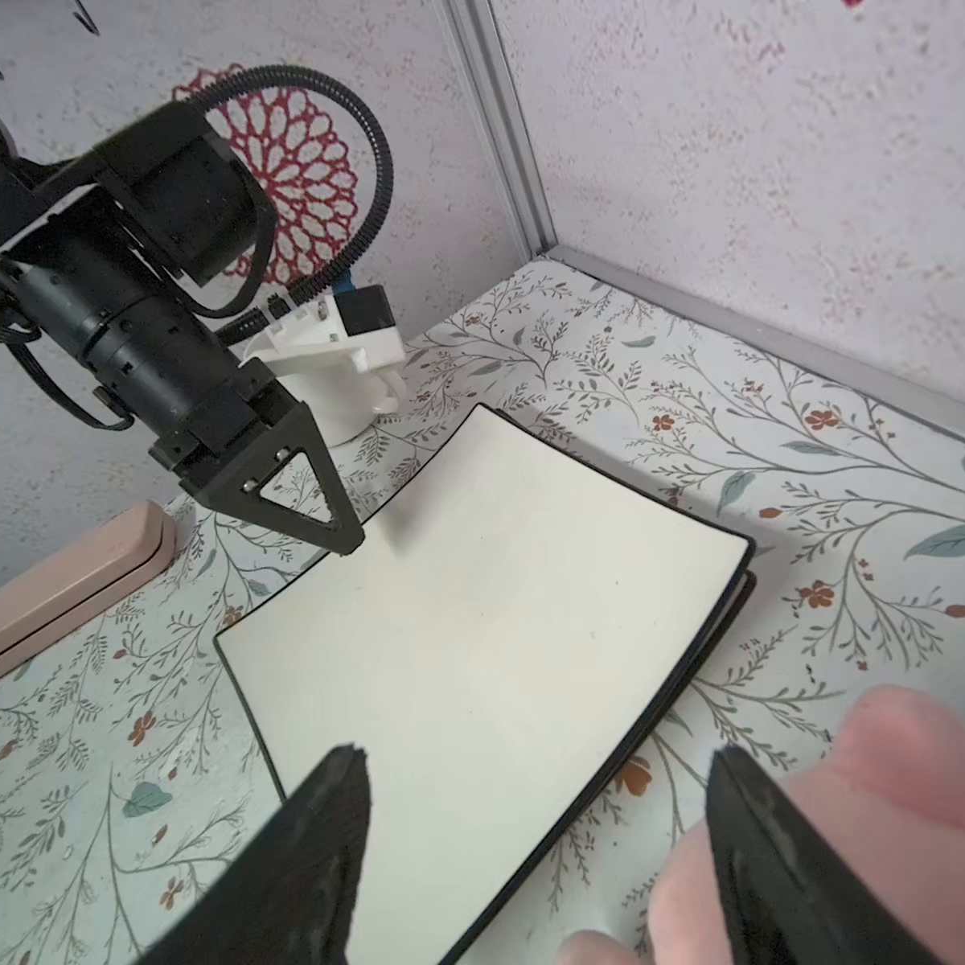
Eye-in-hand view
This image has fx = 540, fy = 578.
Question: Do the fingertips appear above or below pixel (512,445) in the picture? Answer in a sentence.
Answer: The fingertips appear below pixel (512,445) in the picture.

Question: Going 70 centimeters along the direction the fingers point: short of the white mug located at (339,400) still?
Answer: nope

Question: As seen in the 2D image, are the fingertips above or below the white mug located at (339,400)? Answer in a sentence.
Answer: In the 2D image, the fingertips are below the white mug located at (339,400).

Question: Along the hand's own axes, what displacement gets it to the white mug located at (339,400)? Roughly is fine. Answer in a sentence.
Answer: Move the gripper 16 centimeters left, 6 centimeters down and 36 centimeters forward.

